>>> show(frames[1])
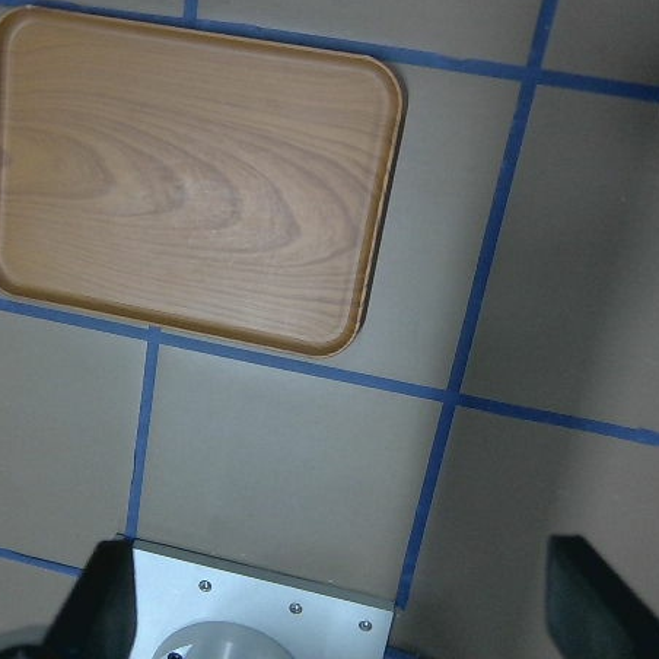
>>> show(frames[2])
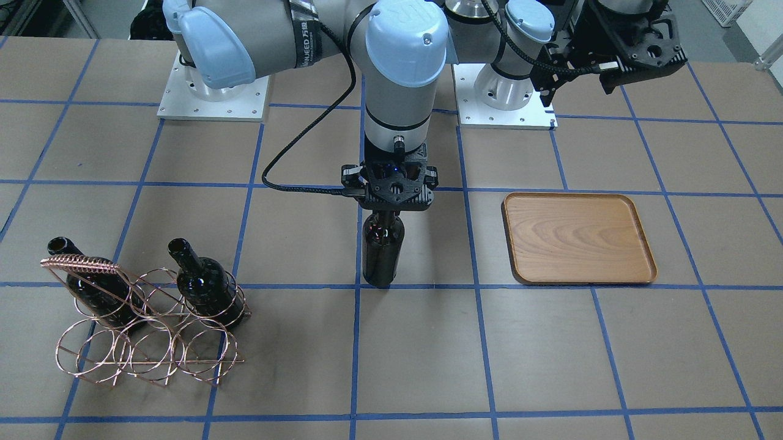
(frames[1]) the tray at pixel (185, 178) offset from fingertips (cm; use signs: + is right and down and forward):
-8.7, -12.0, 36.2
